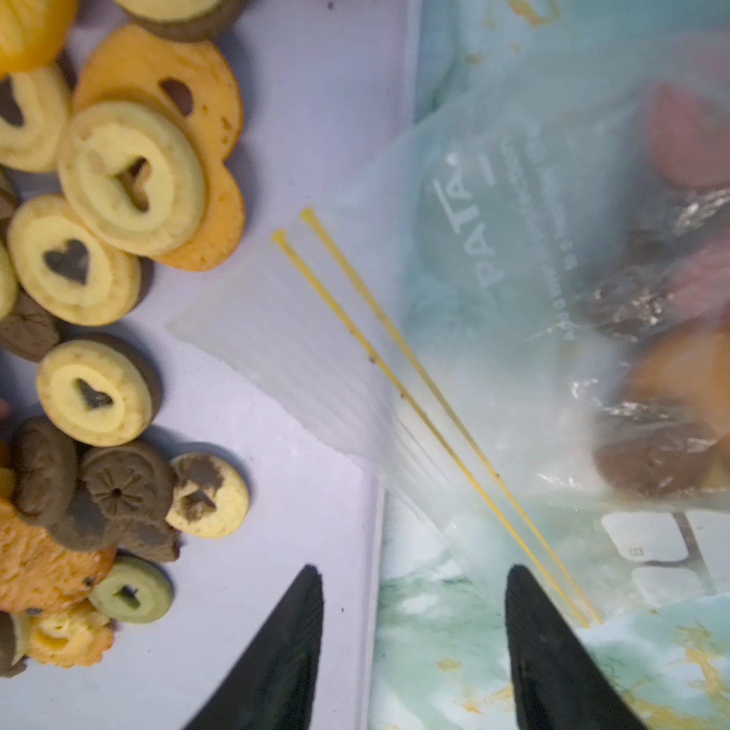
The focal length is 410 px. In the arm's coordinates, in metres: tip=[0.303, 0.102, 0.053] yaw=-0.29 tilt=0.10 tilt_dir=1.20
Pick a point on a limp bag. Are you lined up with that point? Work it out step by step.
Limp bag: at (605, 317)
Where the gripper would land: (403, 471)
Error right in the image ≈ 0.057 m
Error up in the image ≈ 0.050 m
Image right, in the arm's axes = (cos(yaw), sin(yaw)) = (cos(-0.29), sin(-0.29)) = (0.958, -0.286)
Image up, in the arm's axes = (-sin(yaw), cos(yaw)) = (0.286, 0.958)
Move = error right × image right + error up × image up = 0.057 × (0.958, -0.286) + 0.050 × (0.286, 0.958) = (0.069, 0.032) m
Goal = tip + move = (0.303, 0.102) + (0.069, 0.032) = (0.372, 0.134) m
Length of the move = √(0.069² + 0.032²) = 0.076 m
Lined up (within 0.02 m)? 0.076 ≥ 0.02, so no
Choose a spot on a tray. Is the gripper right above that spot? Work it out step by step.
Tray: at (321, 59)
Where the gripper would land: (403, 471)
Error right in the image ≈ -0.021 m
Error up in the image ≈ 0.108 m
Image right, in the arm's axes = (cos(yaw), sin(yaw)) = (cos(-0.29), sin(-0.29)) = (0.958, -0.286)
Image up, in the arm's axes = (-sin(yaw), cos(yaw)) = (0.286, 0.958)
Move = error right × image right + error up × image up = -0.021 × (0.958, -0.286) + 0.108 × (0.286, 0.958) = (0.011, 0.109) m
Goal = tip + move = (0.303, 0.102) + (0.011, 0.109) = (0.314, 0.211) m
Length of the move = √(0.011² + 0.109²) = 0.110 m
Lined up (within 0.02 m)? 0.110 ≥ 0.02, so no
